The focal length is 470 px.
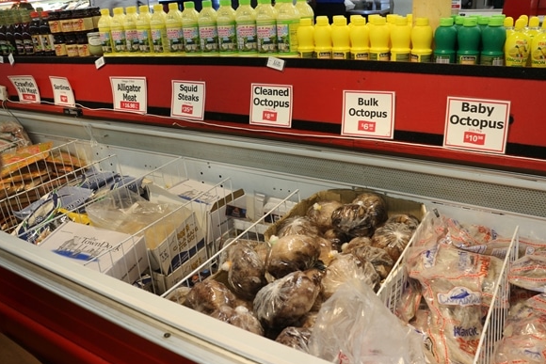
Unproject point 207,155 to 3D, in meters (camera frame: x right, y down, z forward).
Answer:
(-0.30, -0.12, 2.13)

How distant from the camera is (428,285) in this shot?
4.23 ft

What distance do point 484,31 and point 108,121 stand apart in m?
1.81

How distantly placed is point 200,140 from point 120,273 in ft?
2.42

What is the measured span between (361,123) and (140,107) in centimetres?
112

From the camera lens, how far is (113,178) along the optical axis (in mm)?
2213

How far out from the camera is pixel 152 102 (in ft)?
7.09

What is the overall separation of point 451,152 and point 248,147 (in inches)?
32.3

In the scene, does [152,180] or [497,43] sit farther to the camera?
[152,180]

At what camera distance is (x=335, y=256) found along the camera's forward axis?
1.40m

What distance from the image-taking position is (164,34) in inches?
80.5

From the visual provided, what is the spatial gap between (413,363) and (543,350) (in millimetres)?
318

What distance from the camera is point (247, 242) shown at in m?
1.54

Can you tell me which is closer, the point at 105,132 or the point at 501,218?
the point at 501,218

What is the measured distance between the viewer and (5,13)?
10.0 feet

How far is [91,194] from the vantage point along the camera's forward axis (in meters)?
2.08

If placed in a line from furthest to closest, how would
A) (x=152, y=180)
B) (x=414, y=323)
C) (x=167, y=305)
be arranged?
1. (x=152, y=180)
2. (x=414, y=323)
3. (x=167, y=305)

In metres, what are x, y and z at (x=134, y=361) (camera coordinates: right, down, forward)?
(-0.37, 0.48, 1.25)

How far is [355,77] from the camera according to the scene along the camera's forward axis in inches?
61.4

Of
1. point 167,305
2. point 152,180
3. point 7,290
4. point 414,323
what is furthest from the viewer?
point 152,180

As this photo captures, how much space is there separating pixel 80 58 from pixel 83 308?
5.02ft

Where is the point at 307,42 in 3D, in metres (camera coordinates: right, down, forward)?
(0.12, -0.49, 1.65)

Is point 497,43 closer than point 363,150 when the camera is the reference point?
Yes
